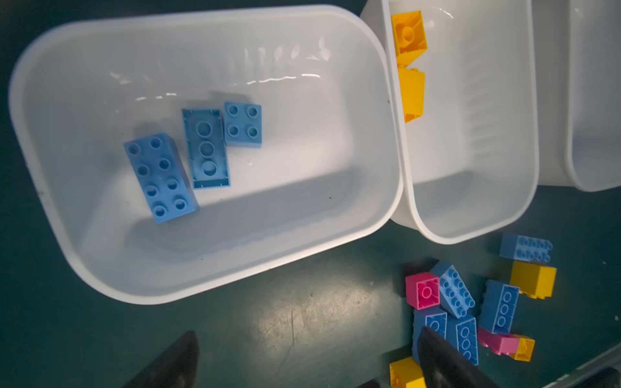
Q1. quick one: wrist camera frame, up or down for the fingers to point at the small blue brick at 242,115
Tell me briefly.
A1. Up, toward the small blue brick at 242,115.

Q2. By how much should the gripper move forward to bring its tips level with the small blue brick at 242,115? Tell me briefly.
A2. The small blue brick at 242,115: 14.0 cm.

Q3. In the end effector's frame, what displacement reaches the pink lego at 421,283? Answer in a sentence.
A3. It's 14.0 cm to the right, 10.0 cm down and 13.3 cm forward in the gripper's frame.

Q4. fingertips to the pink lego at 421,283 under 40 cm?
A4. yes

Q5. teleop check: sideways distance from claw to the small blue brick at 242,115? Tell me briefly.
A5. Best guess: 5.2 cm to the left.

